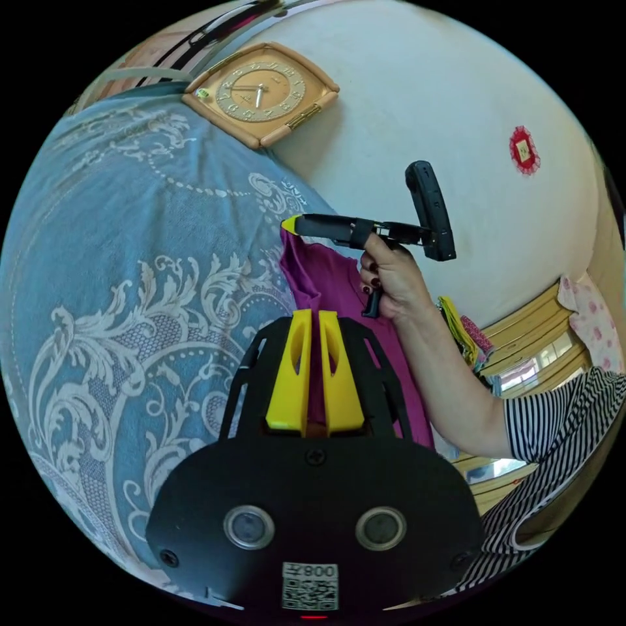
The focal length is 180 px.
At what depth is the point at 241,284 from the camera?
0.751 ft

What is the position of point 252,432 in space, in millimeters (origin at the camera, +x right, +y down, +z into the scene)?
(-23, 42, 57)

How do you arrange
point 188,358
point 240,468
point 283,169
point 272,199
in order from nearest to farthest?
point 240,468, point 188,358, point 272,199, point 283,169

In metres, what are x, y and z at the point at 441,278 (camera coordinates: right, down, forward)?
(0.912, -0.285, 1.120)

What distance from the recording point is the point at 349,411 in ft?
0.22

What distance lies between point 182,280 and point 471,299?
1926 millimetres

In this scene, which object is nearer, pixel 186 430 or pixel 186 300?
pixel 186 430

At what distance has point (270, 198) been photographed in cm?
39.2

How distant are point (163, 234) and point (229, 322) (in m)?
0.14

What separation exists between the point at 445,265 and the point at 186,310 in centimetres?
137.9

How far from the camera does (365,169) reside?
64.6cm

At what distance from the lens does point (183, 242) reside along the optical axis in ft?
0.59

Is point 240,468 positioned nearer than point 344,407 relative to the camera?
Yes

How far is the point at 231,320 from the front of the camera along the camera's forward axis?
0.646ft

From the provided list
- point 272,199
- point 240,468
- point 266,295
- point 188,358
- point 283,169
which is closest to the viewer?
point 240,468

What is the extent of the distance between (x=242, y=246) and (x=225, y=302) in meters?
0.11

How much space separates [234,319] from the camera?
0.20 meters

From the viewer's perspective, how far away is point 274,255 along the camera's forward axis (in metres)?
0.31

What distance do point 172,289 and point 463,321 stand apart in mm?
1919

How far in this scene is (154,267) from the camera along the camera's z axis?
5.55 inches

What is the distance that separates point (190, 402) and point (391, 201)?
3.369 ft

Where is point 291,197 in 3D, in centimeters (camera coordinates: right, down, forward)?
(-7.4, -37.5, 49.3)

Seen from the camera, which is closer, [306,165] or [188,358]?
[188,358]
